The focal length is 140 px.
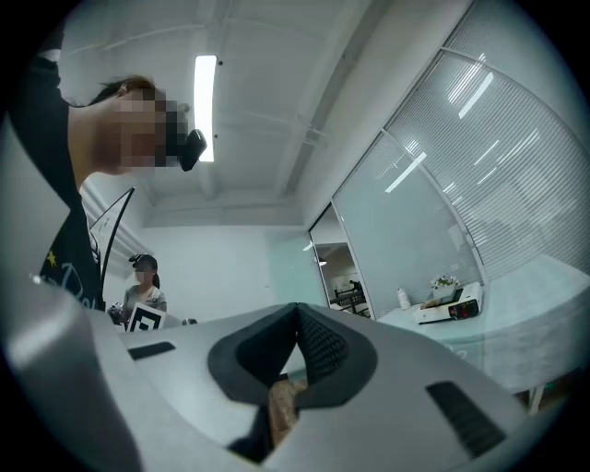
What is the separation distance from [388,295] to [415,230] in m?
0.682

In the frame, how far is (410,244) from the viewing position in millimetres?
995

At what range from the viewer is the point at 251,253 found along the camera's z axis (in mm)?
2290

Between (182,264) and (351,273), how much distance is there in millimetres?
3220

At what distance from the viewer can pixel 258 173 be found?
266.4 centimetres

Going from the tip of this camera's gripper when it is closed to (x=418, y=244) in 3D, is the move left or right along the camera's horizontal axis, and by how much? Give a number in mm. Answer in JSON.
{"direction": "right", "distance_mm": 998}

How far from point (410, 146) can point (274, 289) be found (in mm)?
2475

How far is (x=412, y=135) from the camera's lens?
2.812 feet

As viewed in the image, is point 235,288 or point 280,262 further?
point 280,262

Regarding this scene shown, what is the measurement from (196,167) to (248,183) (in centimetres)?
109.0

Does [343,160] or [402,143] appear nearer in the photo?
[402,143]

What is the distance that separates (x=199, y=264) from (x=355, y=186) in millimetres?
2564

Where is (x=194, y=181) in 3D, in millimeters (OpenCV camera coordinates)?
(-2062, -1090, 2330)

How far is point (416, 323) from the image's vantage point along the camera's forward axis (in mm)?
578

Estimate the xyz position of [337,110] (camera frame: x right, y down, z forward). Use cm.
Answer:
(63.1, -195.5, 169.6)

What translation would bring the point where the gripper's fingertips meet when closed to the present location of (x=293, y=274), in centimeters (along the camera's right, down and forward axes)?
(-5.9, 61.7, 222.2)

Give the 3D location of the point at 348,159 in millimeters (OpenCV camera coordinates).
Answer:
(676, -1003, 1636)

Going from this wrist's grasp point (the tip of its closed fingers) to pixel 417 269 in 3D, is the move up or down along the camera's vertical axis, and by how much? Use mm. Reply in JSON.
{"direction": "down", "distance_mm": 233}

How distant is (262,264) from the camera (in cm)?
226.0

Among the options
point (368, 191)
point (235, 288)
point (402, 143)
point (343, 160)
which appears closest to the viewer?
point (402, 143)

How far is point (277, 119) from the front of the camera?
157.0 cm

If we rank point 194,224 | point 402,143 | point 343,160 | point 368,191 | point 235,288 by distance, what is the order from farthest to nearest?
point 194,224
point 235,288
point 343,160
point 368,191
point 402,143

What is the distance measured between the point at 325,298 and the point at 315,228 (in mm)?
1338

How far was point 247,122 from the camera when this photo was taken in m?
1.744

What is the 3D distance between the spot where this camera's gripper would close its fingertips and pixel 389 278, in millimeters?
1451

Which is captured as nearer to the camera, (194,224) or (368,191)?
(368,191)

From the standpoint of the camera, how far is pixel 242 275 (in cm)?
209.7
